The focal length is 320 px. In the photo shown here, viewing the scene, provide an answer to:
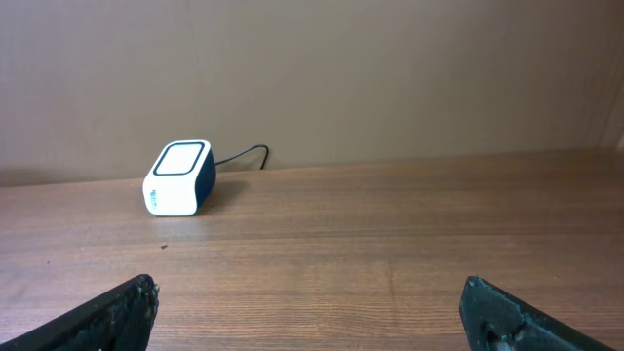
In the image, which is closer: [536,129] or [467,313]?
[467,313]

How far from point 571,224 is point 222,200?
511 millimetres

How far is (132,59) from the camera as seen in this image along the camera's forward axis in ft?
1.883

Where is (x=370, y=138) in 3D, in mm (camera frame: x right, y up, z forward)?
(121, 69, 619)

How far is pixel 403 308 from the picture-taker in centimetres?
31.1

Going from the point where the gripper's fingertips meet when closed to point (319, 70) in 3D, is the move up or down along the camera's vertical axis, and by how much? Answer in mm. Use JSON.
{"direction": "up", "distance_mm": 221}

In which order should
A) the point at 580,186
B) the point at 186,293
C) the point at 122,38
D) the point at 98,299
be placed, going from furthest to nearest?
1. the point at 122,38
2. the point at 580,186
3. the point at 186,293
4. the point at 98,299

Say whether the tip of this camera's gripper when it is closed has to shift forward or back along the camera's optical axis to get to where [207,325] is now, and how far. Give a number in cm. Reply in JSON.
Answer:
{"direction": "forward", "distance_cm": 21.9}

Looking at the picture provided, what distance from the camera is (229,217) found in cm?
49.3

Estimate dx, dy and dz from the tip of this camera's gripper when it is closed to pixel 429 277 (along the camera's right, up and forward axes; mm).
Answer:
(132, -78, 251)

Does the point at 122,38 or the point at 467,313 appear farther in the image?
the point at 122,38

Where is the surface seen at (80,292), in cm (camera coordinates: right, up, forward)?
(-27.1, -14.0, 37.1)

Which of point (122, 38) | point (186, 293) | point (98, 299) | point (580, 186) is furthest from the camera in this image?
point (122, 38)

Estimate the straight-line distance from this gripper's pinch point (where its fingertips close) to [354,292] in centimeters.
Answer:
26.2

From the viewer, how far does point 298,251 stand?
0.406 metres

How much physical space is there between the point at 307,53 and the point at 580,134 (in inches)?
21.14

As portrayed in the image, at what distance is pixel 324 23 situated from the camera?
21.00 inches

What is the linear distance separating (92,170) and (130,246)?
335 millimetres

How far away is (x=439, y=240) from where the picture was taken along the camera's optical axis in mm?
400

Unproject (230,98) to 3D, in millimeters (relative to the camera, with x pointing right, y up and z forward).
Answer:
(-148, 143, 598)

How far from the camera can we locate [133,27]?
55.0 centimetres

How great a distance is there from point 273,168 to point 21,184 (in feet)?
1.882

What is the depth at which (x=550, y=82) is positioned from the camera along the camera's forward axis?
557 mm

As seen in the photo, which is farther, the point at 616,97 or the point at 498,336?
the point at 616,97

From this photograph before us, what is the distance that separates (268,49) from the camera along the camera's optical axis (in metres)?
0.556

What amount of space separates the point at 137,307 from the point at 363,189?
0.473 m

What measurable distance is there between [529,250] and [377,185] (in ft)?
0.779
